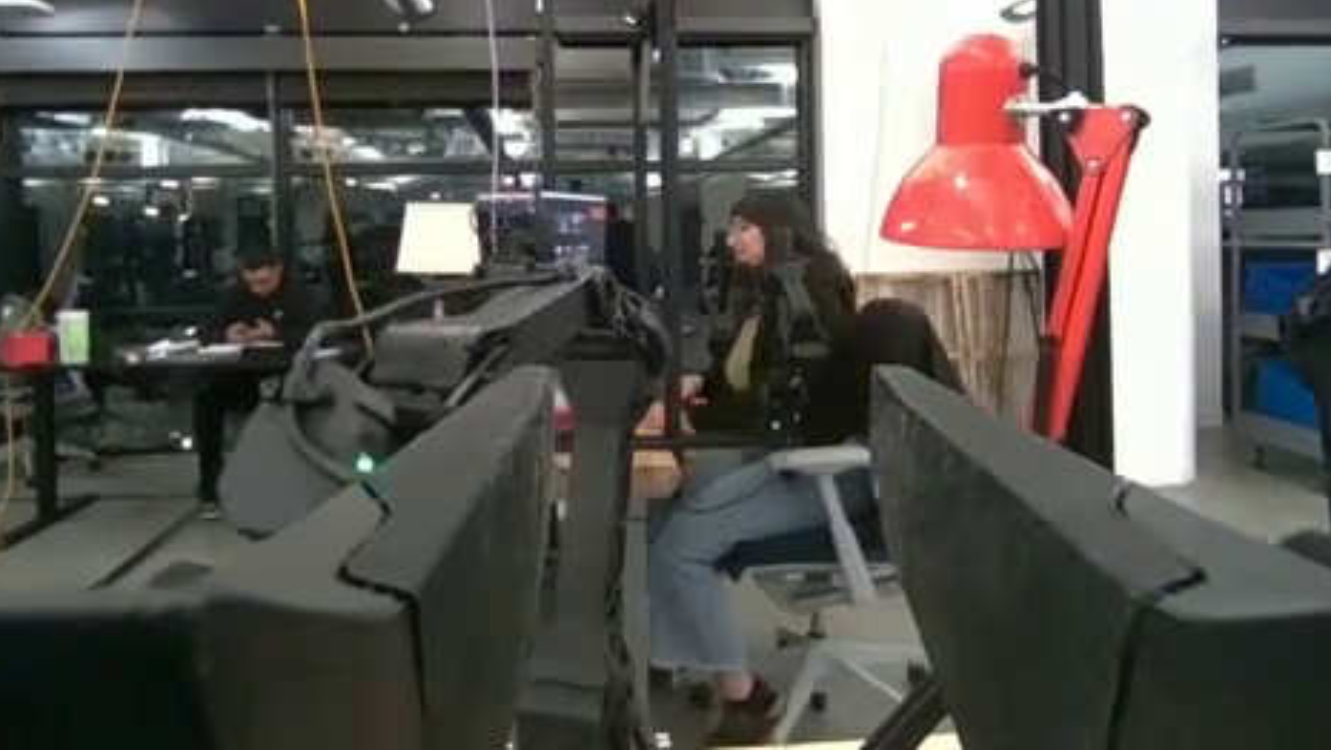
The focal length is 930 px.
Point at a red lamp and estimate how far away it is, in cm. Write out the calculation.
Position in the image: (980, 201)
Opposite edges: (891, 202), (1105, 258)
Span in the image = √((1105 - 891)² + (258 - 202)²) = 221 px
Physical span ≈ 13.2 cm
Depth = focal length · physical span / span in the image = 930 · 13.2 / 221 = 55.5 cm
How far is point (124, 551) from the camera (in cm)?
373.8
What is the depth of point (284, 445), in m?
0.392
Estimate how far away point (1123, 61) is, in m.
4.335
